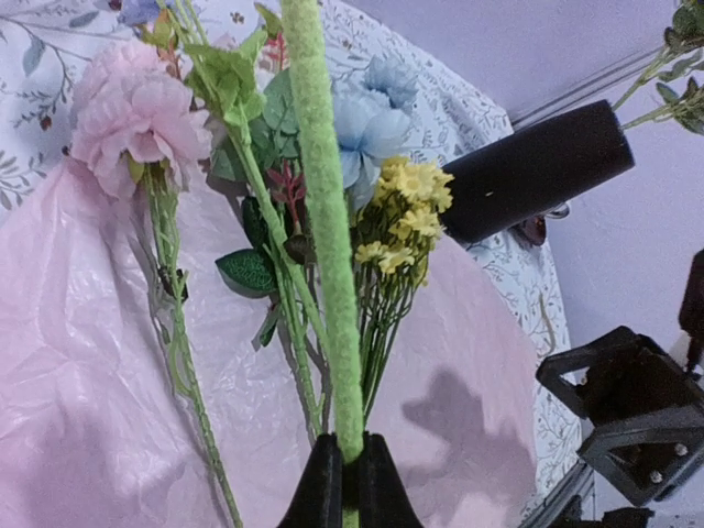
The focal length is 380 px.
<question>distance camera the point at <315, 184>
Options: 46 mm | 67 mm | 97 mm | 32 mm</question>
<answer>67 mm</answer>
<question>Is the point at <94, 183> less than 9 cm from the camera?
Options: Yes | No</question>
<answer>No</answer>
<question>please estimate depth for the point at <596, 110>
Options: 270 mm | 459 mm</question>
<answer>270 mm</answer>
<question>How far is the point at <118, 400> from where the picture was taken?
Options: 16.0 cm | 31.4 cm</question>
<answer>16.0 cm</answer>
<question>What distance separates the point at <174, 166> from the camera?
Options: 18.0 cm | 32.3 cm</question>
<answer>18.0 cm</answer>
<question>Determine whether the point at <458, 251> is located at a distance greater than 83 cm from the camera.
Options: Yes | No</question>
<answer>No</answer>
